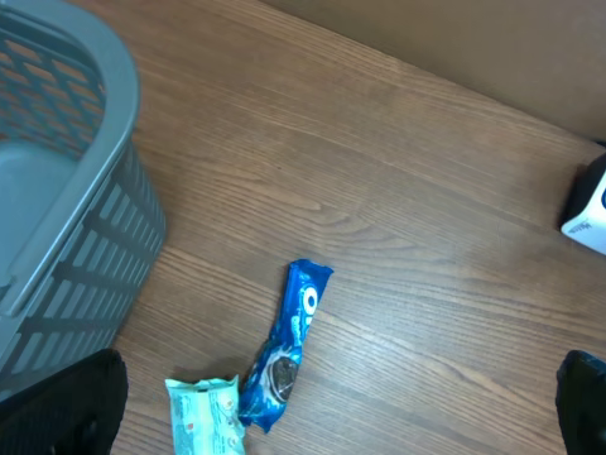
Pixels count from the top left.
The camera is separated from point (x=134, y=349) by 46.4 cm.
The camera is separated from point (x=15, y=19) by 27.1 cm.
The camera is separated from point (x=65, y=43) by 27.0 cm.
The camera is separated from point (x=533, y=310) by 49.6 cm.
